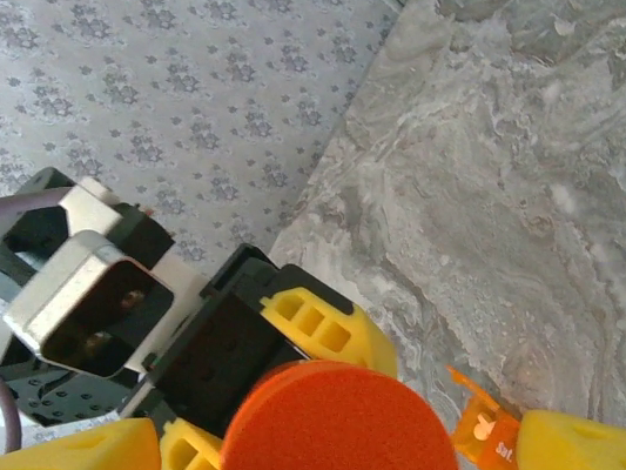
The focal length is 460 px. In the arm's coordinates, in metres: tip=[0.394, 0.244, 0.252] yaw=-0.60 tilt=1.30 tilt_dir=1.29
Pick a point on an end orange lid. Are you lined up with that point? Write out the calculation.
End orange lid: at (337, 455)
Going straight down, the gripper lands at: (337, 436)
Offset right in the picture ≈ 0.001 m
Offset up in the picture ≈ -0.004 m
Picture right, in the arm's axes = (cos(yaw), sin(yaw)) = (cos(-0.60), sin(-0.60)) = (0.825, -0.565)
Picture up, in the arm's axes = (-sin(yaw), cos(yaw)) = (0.565, 0.825)
Move = offset right * picture right + offset up * picture up = 0.001 * (0.825, -0.565) + (-0.004) * (0.565, 0.825) = (-0.001, -0.004) m
Goal = tip + move = (0.394, 0.244) + (-0.001, -0.004) = (0.393, 0.240) m
Length of the move = sqrt((-0.001)^2 + (-0.004)^2) = 0.004 m
Lined up (within 0.02 m)? 0.004 < 0.02, so yes
